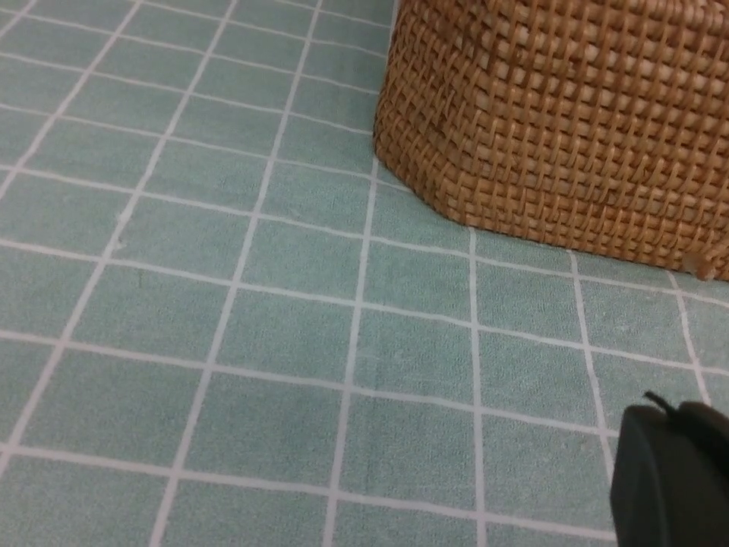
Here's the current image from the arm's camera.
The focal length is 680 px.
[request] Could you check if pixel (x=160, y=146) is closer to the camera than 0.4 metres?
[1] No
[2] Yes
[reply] [2] Yes
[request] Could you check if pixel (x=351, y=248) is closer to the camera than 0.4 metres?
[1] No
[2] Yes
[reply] [2] Yes
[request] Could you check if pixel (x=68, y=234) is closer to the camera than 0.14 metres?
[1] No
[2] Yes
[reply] [1] No
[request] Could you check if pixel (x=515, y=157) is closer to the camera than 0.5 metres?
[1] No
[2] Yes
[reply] [2] Yes
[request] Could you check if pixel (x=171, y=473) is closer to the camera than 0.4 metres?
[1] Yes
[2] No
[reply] [1] Yes
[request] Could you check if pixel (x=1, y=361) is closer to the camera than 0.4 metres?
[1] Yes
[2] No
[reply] [1] Yes
